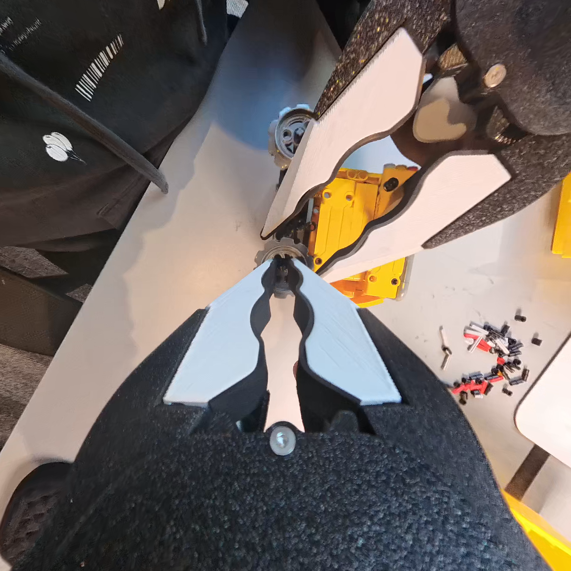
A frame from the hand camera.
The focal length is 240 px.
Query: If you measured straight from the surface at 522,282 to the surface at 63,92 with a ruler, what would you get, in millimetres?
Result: 477 mm.
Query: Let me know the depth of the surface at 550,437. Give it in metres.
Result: 0.315 m.
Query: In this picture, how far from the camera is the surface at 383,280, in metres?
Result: 0.176 m.
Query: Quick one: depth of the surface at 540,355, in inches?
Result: 12.1 in.
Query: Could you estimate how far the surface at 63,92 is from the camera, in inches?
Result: 6.1 in.
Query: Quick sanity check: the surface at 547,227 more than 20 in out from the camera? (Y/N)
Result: N.
